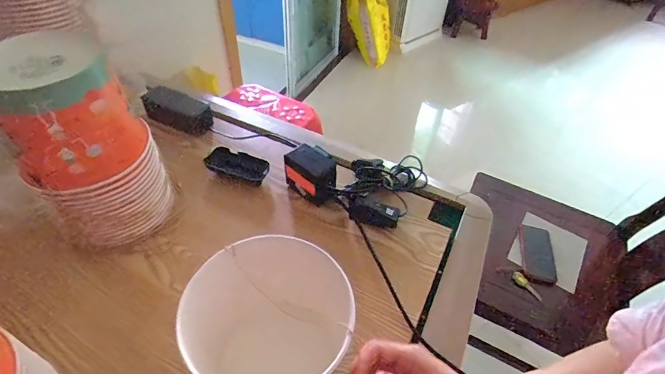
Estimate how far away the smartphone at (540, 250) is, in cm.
100.2
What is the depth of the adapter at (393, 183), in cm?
64.3
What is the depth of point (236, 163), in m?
0.65
